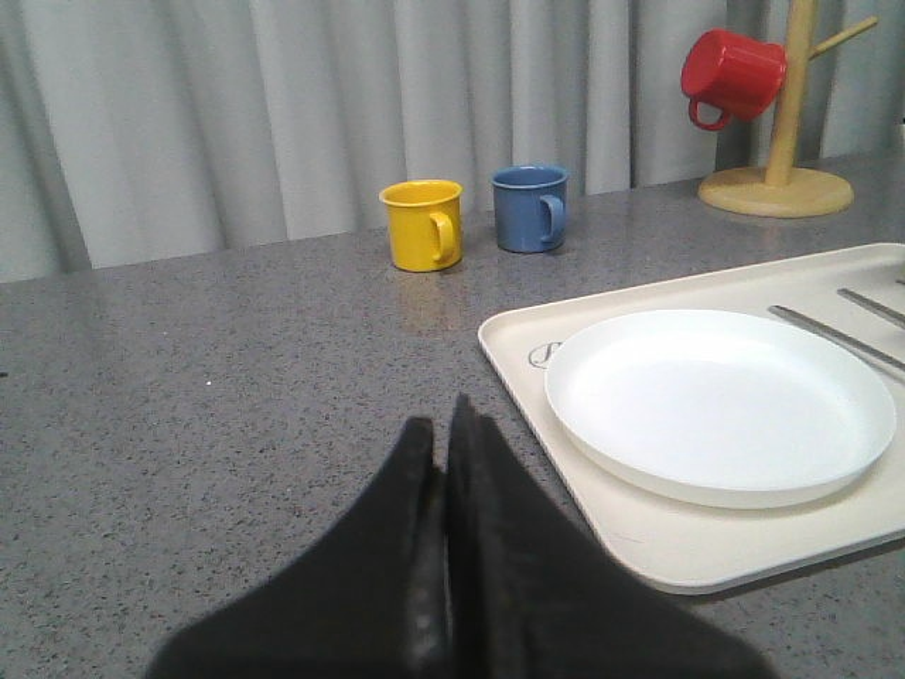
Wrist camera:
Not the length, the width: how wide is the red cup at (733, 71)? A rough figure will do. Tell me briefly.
Close to 89mm.
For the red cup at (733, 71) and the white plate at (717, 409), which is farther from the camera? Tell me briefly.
My answer is the red cup.
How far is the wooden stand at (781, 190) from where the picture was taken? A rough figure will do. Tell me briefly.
Approximately 731mm.
